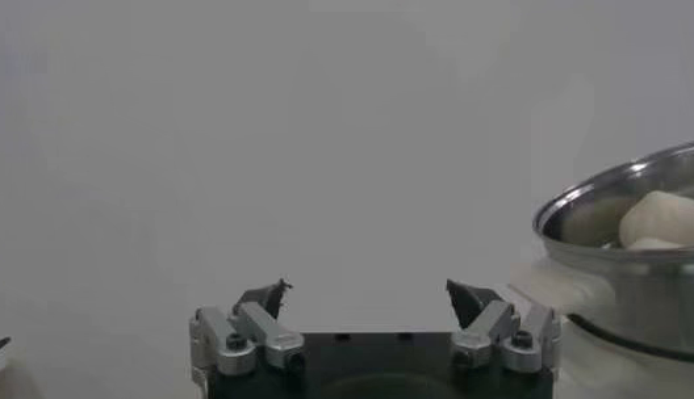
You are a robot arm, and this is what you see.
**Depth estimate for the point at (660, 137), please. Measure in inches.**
24.6 inches, roughly.

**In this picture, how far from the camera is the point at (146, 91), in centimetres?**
Roughly 55.1 centimetres.

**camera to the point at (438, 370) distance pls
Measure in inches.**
It's 6.0 inches away.

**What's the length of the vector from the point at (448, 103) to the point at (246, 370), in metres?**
The distance is about 0.510 metres.

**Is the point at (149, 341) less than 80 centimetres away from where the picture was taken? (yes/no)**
yes

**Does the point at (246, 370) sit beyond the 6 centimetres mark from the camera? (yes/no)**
yes

